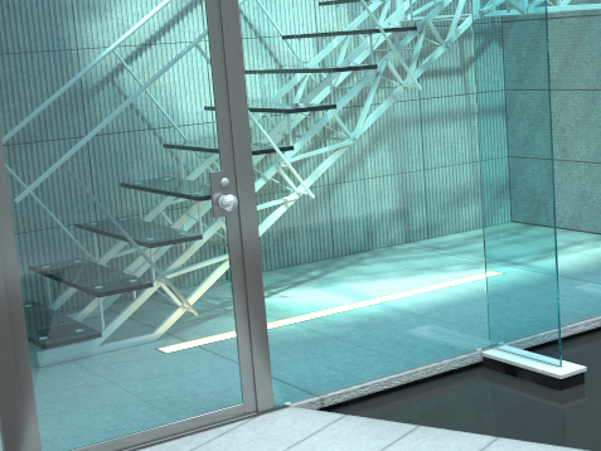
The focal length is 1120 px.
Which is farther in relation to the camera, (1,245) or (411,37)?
(411,37)

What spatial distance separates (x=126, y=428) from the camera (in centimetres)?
344

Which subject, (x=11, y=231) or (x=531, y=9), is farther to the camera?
(x=531, y=9)

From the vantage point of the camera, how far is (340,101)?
12.2ft

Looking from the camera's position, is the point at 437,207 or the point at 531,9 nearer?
the point at 531,9

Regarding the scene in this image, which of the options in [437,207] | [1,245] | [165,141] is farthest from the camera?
[437,207]

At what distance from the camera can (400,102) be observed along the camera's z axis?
3840 mm

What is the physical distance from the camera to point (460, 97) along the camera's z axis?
398 cm

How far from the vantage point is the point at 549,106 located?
3.70 m

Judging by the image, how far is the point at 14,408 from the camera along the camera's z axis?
3241 mm

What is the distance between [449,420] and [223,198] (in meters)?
1.02

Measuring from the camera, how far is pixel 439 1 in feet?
12.7

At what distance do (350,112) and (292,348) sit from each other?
0.81 m

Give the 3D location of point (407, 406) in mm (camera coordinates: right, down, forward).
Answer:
(365, 615, 3777)

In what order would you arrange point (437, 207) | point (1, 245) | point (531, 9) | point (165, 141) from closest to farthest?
point (1, 245) → point (165, 141) → point (531, 9) → point (437, 207)

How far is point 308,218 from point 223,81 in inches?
21.2

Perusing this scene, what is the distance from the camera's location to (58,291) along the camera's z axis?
3.28 metres

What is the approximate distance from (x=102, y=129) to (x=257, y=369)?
3.04 feet

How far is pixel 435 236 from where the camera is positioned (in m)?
3.98

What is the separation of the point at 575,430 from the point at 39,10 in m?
2.01

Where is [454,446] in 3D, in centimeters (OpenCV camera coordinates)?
(45, 64, 321)

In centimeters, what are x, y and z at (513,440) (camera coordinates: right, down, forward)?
(62, 63, 321)

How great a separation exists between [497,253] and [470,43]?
2.52 feet
